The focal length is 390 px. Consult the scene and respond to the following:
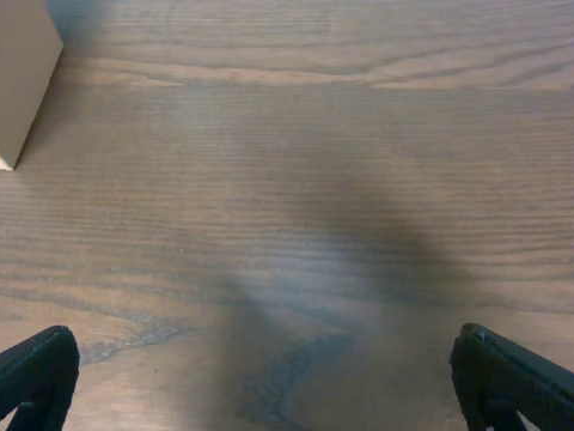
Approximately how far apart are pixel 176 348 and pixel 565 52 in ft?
1.158

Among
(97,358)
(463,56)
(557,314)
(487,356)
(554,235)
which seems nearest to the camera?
(487,356)

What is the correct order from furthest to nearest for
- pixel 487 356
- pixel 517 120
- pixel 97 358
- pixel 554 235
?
pixel 517 120
pixel 554 235
pixel 97 358
pixel 487 356

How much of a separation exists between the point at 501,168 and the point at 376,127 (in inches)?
3.19

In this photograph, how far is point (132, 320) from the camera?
0.191 meters

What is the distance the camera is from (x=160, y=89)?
28.1cm

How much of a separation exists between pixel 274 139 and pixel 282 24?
130mm

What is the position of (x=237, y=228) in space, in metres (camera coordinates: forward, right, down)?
(0.221, -0.029, 0.007)

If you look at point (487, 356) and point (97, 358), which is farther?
point (97, 358)

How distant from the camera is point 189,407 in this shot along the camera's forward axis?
0.171 m

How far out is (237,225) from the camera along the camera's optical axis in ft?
0.727

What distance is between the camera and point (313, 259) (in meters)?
0.212

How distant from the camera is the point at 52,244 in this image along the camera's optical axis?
0.211m

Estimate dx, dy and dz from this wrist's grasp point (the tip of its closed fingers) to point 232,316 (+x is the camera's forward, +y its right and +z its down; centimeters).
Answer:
(9.9, -2.1, 1.6)

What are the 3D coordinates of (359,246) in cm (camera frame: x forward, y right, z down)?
(21.7, 3.9, 1.7)

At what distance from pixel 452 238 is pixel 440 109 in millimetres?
103

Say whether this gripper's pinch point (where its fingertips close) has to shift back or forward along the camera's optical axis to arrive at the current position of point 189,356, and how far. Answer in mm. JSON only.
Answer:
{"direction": "forward", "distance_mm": 88}

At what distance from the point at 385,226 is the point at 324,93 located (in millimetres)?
114

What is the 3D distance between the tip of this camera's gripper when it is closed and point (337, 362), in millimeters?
100

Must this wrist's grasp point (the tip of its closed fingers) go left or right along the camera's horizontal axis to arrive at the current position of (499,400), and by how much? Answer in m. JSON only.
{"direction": "right", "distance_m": 0.049}

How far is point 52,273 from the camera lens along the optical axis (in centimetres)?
20.2

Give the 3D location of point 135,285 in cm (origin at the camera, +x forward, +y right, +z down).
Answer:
(20.0, -8.0, 3.7)

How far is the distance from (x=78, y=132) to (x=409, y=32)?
0.882 ft

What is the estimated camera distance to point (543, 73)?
29.8 centimetres

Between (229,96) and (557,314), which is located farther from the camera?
(229,96)

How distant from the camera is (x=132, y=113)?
0.267m

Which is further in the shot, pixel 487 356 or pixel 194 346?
pixel 194 346
